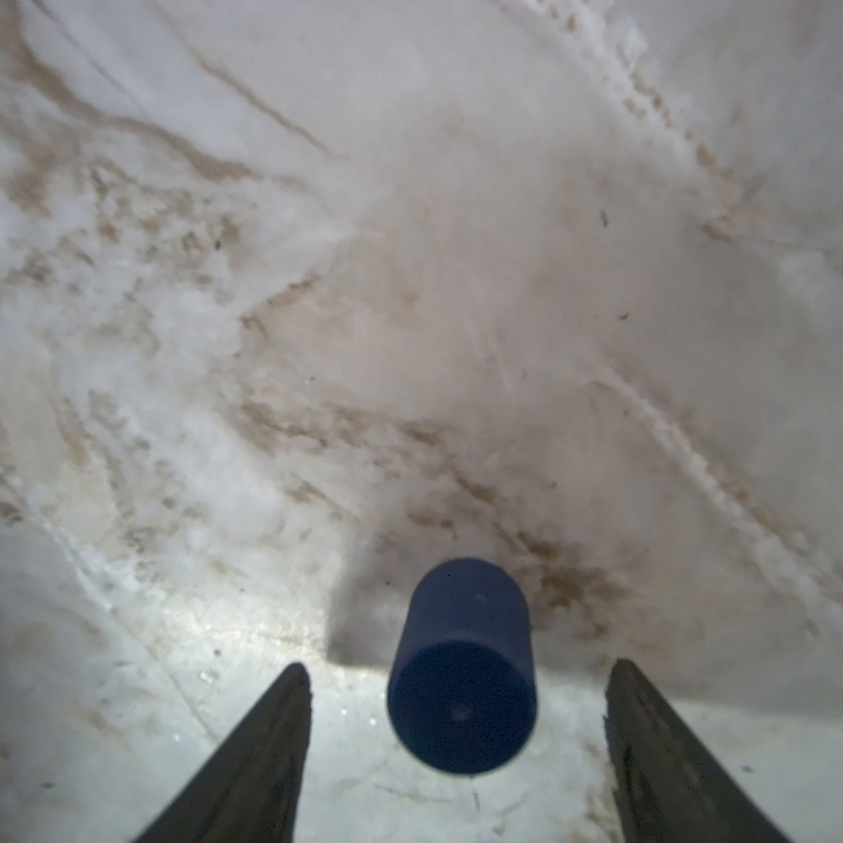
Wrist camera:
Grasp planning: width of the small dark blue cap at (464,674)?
roughly 23 millimetres
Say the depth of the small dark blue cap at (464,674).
roughly 77 millimetres
